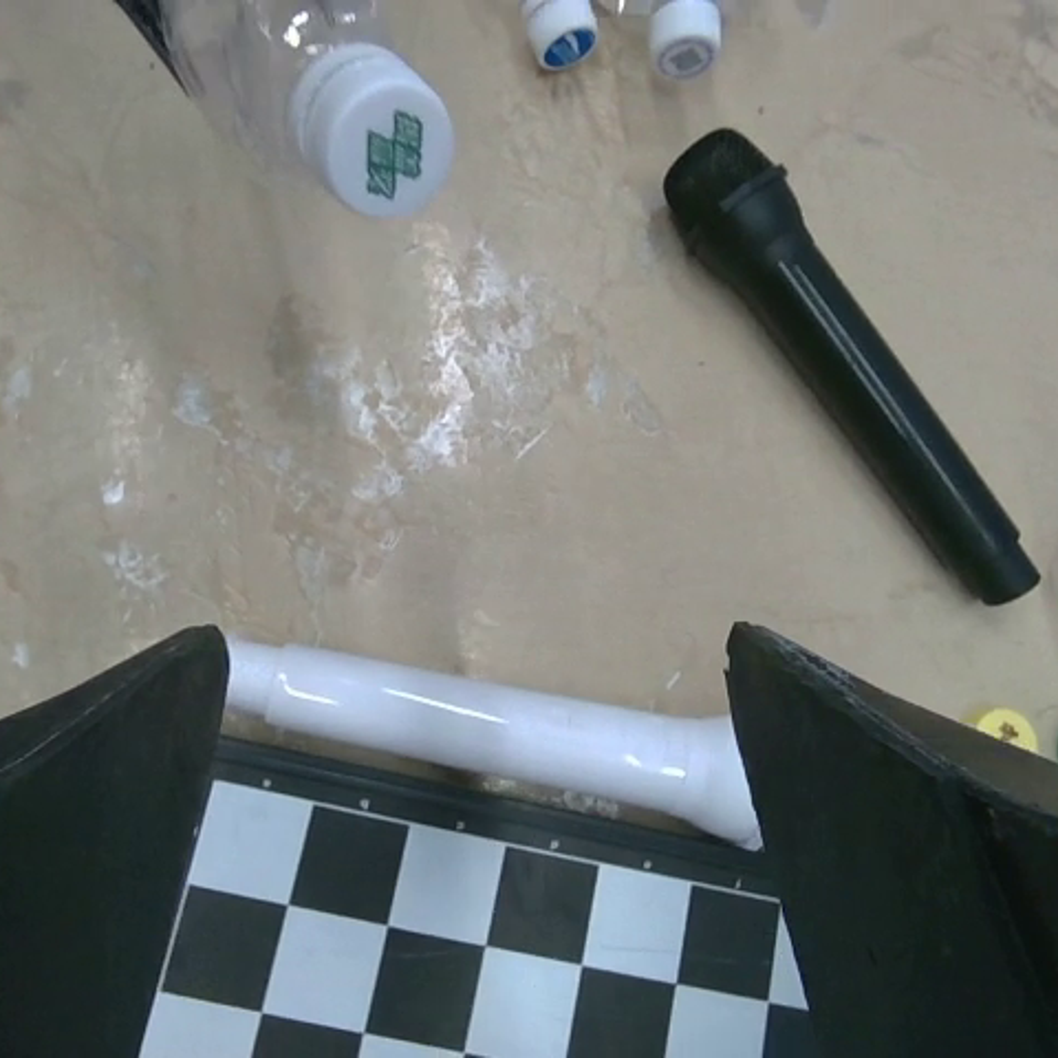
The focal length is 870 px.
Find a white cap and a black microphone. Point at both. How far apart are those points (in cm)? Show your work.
White cap: at (369, 122), depth ≈ 17.4 cm
Black microphone: at (732, 203), depth ≈ 35.2 cm
Gap across the image ≈ 13.6 cm
Depth gap = 35.2 − 17.4 = 17.8 cm
Straight-line distance = √(gap across the image² + depth gap²) = √(13.6² + 17.8²) = 22.4 cm
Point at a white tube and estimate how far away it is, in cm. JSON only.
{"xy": [677, 765], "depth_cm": 30.9}
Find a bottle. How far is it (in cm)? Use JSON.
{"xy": [300, 78], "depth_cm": 18.4}
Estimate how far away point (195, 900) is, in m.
0.297
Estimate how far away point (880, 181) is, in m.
0.416
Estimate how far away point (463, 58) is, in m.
0.401
